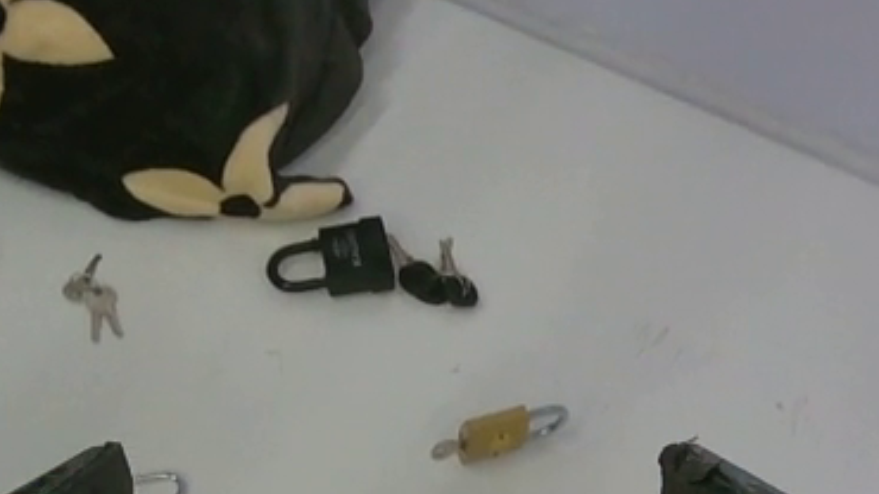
**The brass padlock at pixel (x=504, y=431) within 13 inches of the fingers' ends? True or false?**
False

